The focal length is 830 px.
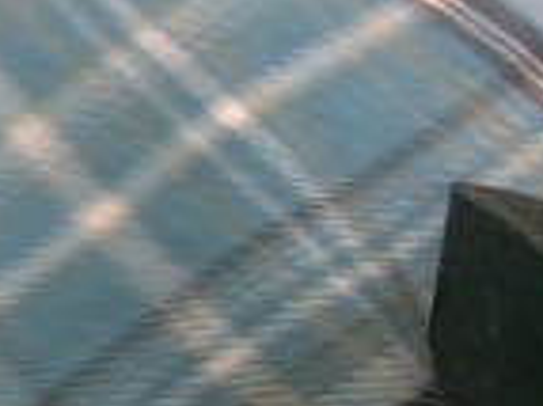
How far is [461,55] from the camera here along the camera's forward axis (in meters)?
0.148

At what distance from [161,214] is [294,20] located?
0.042m

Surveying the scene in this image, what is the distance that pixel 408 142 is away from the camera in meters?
0.140

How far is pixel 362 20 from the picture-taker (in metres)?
0.146

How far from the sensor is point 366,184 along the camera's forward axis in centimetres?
13.5

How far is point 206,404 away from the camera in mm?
117

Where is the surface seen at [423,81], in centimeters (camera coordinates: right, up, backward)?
(2.4, 2.0, -14.4)

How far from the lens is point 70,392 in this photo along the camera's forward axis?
0.112m

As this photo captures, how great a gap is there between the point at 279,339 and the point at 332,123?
36 mm

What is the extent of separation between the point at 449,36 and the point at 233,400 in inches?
2.85

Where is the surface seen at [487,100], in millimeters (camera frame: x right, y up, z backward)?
(34, 17, -146)

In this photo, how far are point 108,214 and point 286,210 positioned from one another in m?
0.027

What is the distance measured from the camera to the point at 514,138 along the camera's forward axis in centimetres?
14.5

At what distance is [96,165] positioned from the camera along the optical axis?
124 mm

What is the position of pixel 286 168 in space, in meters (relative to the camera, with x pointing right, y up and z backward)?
(0.002, 0.005, -0.133)

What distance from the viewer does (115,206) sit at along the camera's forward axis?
12.3 centimetres
